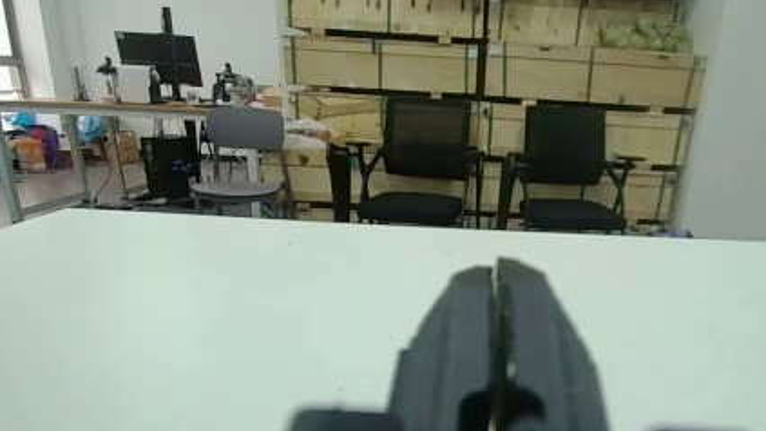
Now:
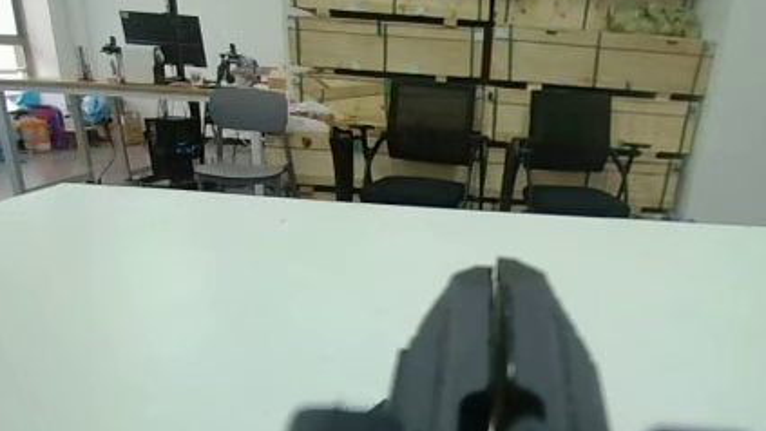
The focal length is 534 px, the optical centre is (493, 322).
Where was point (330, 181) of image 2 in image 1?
[327, 198]
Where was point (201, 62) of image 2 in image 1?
[197, 81]
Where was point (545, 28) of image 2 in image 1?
[539, 44]
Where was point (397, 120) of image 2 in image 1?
[393, 136]
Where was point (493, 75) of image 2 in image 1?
[488, 91]
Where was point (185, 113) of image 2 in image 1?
[181, 131]
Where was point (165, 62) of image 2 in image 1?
[161, 82]
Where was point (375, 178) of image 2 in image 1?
[372, 194]
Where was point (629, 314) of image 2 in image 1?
[636, 331]
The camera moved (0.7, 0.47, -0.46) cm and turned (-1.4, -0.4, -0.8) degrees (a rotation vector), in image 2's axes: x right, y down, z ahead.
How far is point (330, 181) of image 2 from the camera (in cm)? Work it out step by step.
Match in image 1: (327, 198)
Lens distortion: small
Without the rotation = (327, 198) rotated by (1.4, 0.4, 0.8) degrees = (332, 182)
Disparity in x = 332 - 330 = 2 px, too small to triangulate
Depth: about 279.4 cm
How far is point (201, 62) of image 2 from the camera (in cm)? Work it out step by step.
Match in image 1: (197, 81)
Lens distortion: small
Without the rotation = (197, 81) rotated by (1.4, 0.4, 0.8) degrees = (202, 62)
Disparity in x = 202 - 201 = 1 px, too small to triangulate
Depth: about 343.1 cm
